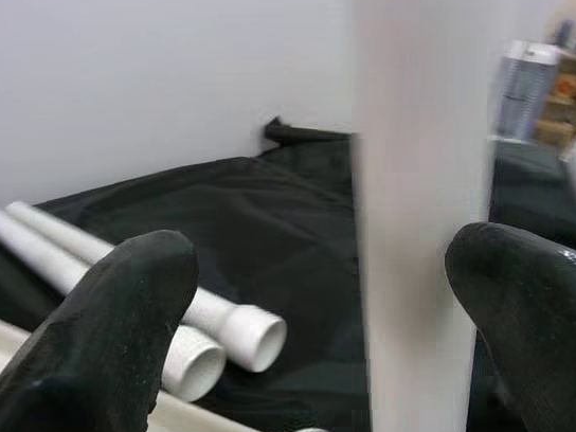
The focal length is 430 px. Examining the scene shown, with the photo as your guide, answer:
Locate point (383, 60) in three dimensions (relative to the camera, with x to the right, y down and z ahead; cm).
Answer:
(2.0, -3.2, 8.8)

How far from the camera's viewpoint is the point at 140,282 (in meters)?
0.072

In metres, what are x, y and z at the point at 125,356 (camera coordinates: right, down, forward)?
(-0.024, 0.021, 0.063)

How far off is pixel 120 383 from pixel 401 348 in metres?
0.071

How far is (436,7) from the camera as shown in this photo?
0.081 metres

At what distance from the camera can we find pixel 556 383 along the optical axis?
6.4cm

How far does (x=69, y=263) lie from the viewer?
1.259 feet

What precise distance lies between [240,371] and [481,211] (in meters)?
0.253

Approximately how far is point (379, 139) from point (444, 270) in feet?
0.110

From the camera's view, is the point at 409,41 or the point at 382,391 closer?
the point at 409,41

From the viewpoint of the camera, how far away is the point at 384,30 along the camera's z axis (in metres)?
0.085

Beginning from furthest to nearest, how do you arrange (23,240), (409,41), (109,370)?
1. (23,240)
2. (409,41)
3. (109,370)

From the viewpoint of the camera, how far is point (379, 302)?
0.108 meters

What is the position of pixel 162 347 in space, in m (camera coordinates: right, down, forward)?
(-0.022, 0.023, 0.074)

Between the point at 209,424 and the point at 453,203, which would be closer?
the point at 453,203

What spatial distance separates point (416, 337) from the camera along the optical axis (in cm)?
10.5

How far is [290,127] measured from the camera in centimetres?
79.8

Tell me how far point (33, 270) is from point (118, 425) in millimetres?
391

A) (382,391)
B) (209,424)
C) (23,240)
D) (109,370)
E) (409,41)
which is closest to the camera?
(109,370)

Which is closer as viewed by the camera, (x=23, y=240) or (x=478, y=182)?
(x=478, y=182)

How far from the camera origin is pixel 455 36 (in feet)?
0.273

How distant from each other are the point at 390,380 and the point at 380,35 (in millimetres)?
85

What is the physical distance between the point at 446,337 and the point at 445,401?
2.3 cm
